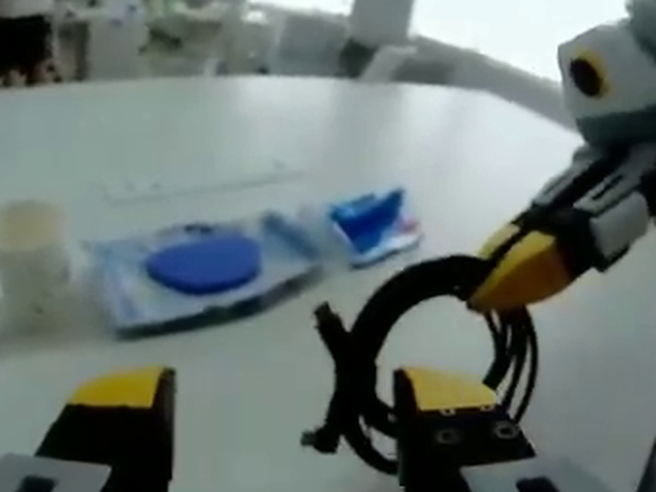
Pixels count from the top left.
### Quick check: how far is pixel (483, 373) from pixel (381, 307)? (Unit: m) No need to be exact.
0.21 m

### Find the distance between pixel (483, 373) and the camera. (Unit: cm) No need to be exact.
33 cm

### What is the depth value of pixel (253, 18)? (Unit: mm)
2927 mm

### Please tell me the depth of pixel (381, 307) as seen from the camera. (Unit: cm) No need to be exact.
18 cm

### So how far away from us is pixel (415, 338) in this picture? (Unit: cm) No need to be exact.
35 cm

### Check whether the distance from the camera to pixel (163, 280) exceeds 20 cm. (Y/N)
Y

